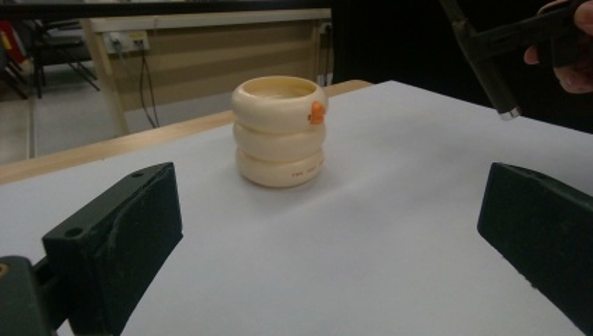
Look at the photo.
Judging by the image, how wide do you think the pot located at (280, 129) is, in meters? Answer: Roughly 0.095 meters
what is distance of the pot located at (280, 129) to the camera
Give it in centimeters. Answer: Roughly 29.2 centimeters
